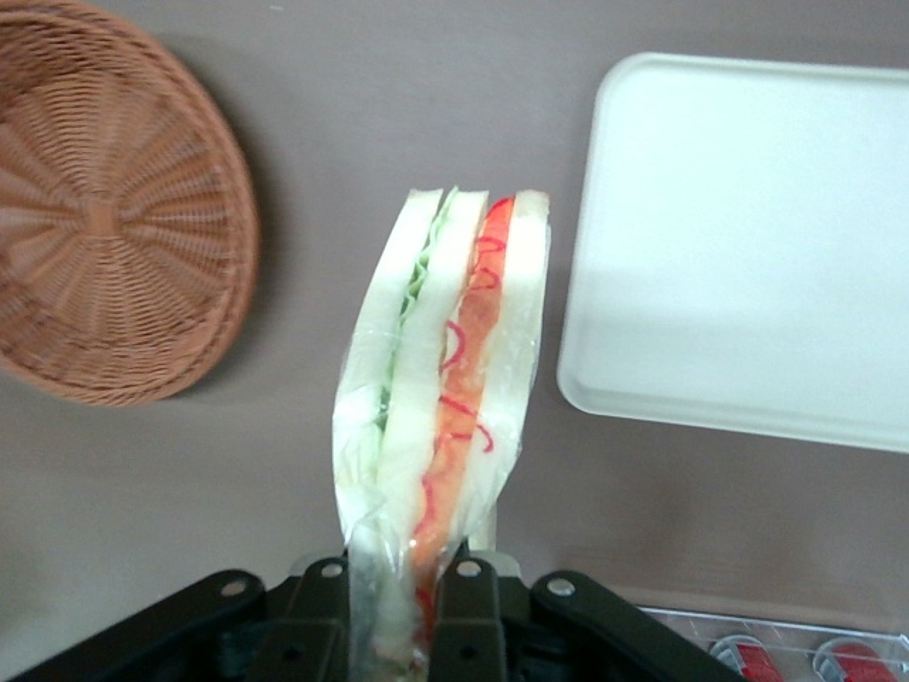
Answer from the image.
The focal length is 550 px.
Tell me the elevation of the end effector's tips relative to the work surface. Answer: 0.294 meters
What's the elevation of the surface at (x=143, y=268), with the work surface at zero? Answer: 0.016 meters
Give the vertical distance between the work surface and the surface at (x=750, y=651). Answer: 0.026 meters
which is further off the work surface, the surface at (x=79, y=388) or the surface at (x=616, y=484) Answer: The surface at (x=79, y=388)
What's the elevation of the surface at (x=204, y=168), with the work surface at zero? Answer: 0.016 meters
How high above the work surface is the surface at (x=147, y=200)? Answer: 0.018 meters
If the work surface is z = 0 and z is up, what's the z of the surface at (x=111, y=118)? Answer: 0.016 meters
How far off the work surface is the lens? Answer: 0.434 meters
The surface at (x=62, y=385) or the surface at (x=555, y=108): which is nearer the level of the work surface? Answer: The surface at (x=555, y=108)
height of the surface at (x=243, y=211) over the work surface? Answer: 0.058 meters
